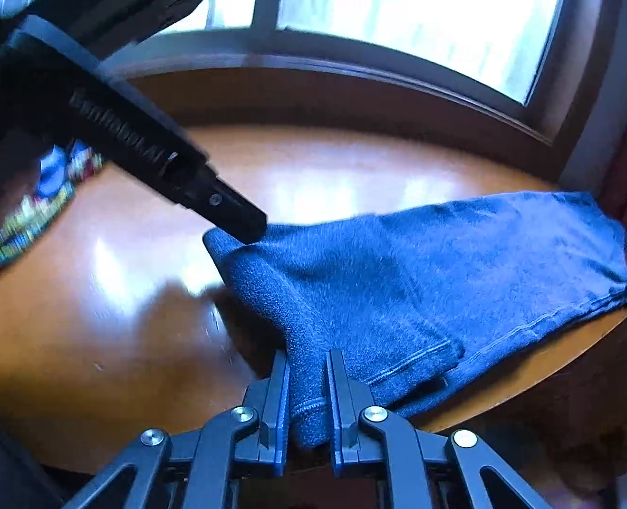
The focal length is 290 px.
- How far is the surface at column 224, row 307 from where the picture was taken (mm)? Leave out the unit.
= 158
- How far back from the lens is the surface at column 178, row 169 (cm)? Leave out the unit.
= 11.2
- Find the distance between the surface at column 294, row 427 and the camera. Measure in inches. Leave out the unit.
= 3.7
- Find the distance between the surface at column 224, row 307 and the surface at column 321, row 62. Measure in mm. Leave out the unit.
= 407
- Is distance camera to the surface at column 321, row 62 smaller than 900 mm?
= Yes.
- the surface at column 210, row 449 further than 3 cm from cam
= Yes.
